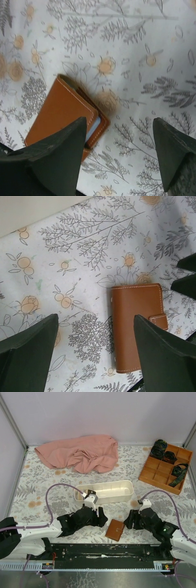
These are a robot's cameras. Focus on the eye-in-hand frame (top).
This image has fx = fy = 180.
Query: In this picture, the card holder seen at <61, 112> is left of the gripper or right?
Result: Left
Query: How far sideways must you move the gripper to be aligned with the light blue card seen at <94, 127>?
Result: Left 2.6 cm
